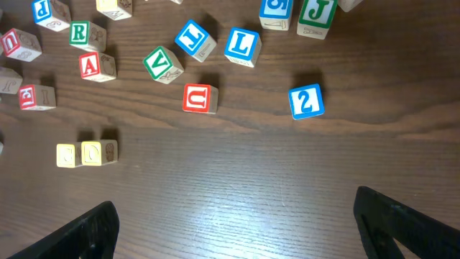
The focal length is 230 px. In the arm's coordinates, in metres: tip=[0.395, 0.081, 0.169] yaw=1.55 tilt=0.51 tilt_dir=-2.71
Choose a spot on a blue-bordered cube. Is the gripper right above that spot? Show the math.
Blue-bordered cube: at (305, 98)
Where the gripper would land: (265, 163)
Error right in the picture ≈ 0.042 m
Error up in the picture ≈ 0.069 m
Picture right, in the arm's axes = (cos(yaw), sin(yaw)) = (cos(1.55), sin(1.55)) = (0.021, 1.000)
Picture up, in the arm's axes = (-sin(yaw), cos(yaw)) = (-1.000, 0.021)
Move = error right × picture right + error up × picture up = 0.042 × (0.021, 1.000) + 0.069 × (-1.000, 0.021) = (-0.068, 0.043) m
Target = tip + move = (0.395, 0.081) + (-0.068, 0.043) = (0.327, 0.124) m
Distance to move = √((-0.068)² + 0.043²) = 0.080 m
Lined up (within 0.02 m)? 0.080 ≥ 0.02, so no
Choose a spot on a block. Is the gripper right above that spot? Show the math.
Block: at (195, 40)
Where the gripper would land: (265, 163)
Error right in the picture ≈ -0.071 m
Error up in the picture ≈ 0.135 m
Picture right, in the arm's axes = (cos(yaw), sin(yaw)) = (cos(1.55), sin(1.55)) = (0.021, 1.000)
Picture up, in the arm's axes = (-sin(yaw), cos(yaw)) = (-1.000, 0.021)
Move = error right × picture right + error up × picture up = -0.071 × (0.021, 1.000) + 0.135 × (-1.000, 0.021) = (-0.136, -0.068) m
Target = tip + move = (0.395, 0.081) + (-0.136, -0.068) = (0.259, 0.013) m
Distance to move = √((-0.136)² + (-0.068)²) = 0.152 m
Lined up (within 0.02 m)? 0.152 ≥ 0.02, so no
